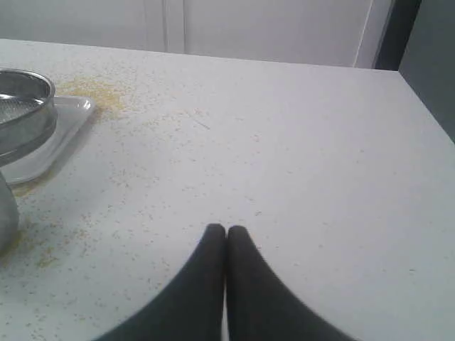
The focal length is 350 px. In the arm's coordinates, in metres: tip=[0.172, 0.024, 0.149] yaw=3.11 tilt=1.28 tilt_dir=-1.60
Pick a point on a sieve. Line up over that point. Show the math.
Sieve: pixel (25, 114)
Where the gripper would land: below the picture
Error right in the picture ≈ -0.219 m
Error up in the picture ≈ 0.262 m
Picture right, in the arm's axes = (cos(yaw), sin(yaw)) = (cos(3.11), sin(3.11)) = (-1.000, 0.032)
Picture up, in the arm's axes = (-sin(yaw), cos(yaw)) = (-0.032, -1.000)
Move = error right × picture right + error up × picture up = -0.219 × (-1.000, 0.032) + 0.262 × (-0.032, -1.000) = (0.211, -0.269) m
Goal = tip + move = (0.172, 0.024) + (0.211, -0.269) = (0.383, -0.245) m
Length of the move = √(0.211² + (-0.269)²) = 0.342 m
Lined up before the move (within 0.02 m)? 0.342 ≥ 0.02, so no
